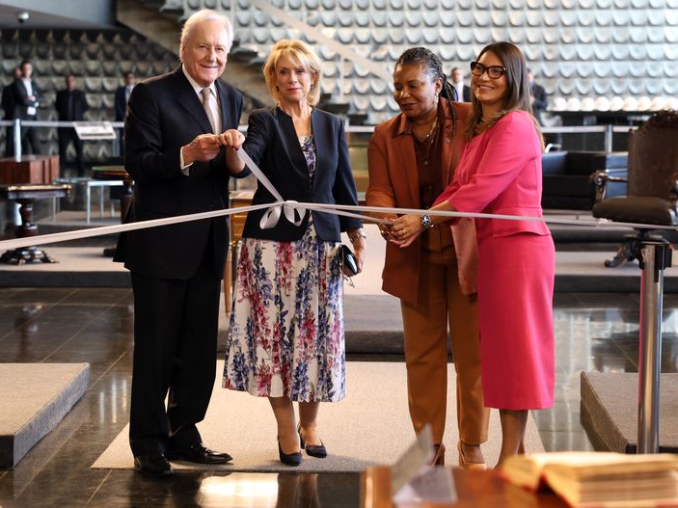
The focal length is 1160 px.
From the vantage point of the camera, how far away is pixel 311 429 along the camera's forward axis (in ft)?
14.1

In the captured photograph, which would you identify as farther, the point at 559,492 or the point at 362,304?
the point at 362,304

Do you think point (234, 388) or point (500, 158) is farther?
point (234, 388)

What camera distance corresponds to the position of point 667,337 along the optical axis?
665 cm

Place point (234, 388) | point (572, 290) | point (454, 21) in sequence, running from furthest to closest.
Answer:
1. point (454, 21)
2. point (572, 290)
3. point (234, 388)

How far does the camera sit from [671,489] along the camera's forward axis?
168cm

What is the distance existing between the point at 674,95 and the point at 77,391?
47.6 ft

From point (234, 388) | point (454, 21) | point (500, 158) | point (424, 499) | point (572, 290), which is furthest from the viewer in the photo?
point (454, 21)

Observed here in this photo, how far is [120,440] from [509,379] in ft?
5.52

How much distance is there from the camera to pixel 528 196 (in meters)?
3.58

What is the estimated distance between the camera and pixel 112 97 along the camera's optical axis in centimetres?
1886

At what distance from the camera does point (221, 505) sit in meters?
3.73

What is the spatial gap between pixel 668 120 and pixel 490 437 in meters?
2.62

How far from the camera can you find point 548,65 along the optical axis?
59.0ft

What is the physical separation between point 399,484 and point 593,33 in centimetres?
1709

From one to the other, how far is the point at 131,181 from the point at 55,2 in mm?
7369

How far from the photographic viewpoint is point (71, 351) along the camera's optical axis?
20.4 ft

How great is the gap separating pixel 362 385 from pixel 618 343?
1.82m

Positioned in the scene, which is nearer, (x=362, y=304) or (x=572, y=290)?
(x=362, y=304)

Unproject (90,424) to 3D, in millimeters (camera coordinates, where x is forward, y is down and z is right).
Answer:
(4755, 698, -1017)

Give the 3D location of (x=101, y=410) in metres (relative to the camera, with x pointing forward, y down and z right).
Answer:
(4.98, 0.67, -1.02)

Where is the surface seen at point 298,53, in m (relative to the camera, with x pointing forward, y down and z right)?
(3.99, -0.69, -0.14)

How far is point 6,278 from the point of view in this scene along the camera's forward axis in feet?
27.6
